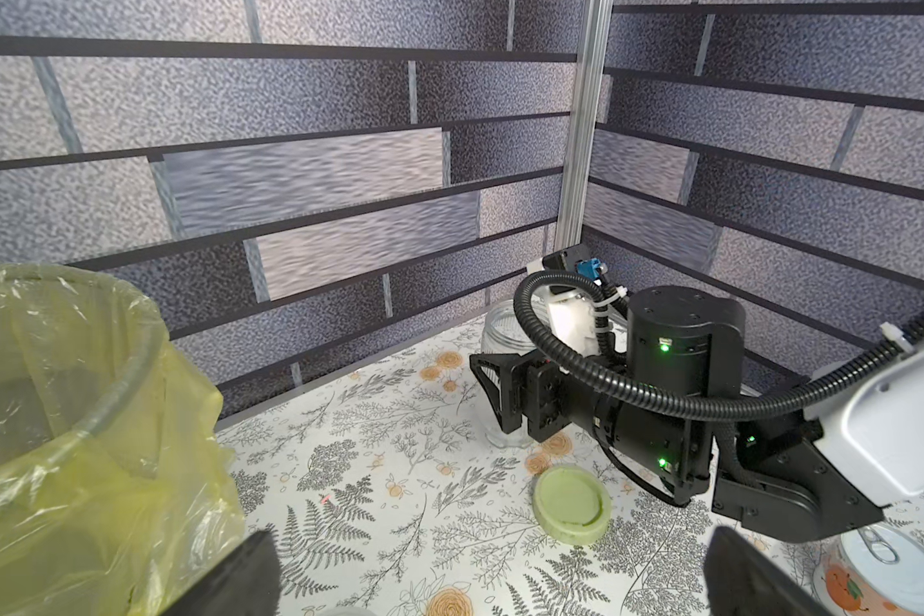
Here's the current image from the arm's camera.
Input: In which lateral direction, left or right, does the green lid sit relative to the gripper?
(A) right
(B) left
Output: A
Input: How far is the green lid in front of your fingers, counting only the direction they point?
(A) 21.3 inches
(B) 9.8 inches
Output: B
